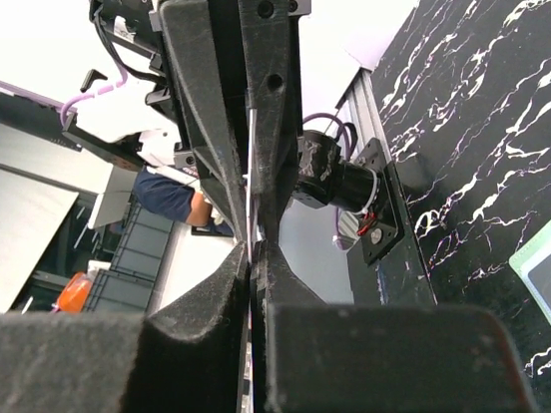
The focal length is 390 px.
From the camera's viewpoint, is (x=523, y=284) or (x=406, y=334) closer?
(x=406, y=334)

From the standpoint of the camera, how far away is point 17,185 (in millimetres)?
3079

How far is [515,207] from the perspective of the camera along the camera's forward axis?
12.18 inches

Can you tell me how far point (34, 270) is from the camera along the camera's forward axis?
9.454 ft

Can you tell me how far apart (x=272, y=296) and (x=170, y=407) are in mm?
59

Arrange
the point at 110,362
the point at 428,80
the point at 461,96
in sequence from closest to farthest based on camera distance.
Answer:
the point at 110,362
the point at 461,96
the point at 428,80

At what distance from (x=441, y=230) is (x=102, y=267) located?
8.744 feet

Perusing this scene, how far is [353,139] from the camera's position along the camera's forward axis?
65.8 cm

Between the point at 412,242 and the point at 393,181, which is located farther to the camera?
the point at 393,181

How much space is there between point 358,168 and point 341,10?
304 mm

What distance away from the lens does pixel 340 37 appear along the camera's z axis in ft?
2.215

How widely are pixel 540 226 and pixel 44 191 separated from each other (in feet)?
11.538

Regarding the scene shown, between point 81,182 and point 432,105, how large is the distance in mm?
3338

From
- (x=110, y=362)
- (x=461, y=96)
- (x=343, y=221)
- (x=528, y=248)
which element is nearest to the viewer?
(x=110, y=362)

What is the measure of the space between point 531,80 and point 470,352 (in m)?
0.386

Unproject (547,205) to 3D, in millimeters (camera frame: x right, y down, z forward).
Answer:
(198, -1, 283)

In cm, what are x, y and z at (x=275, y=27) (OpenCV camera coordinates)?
(0.0, -8.2, 17.9)

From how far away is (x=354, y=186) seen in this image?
1.635 feet

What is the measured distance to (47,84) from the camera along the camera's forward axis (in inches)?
30.51

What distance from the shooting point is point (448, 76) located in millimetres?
457

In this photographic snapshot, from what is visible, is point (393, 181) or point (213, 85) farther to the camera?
point (393, 181)

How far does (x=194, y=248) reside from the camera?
294.5 centimetres

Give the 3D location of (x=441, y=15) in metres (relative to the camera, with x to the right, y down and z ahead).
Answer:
(0.223, -0.257, 0.520)
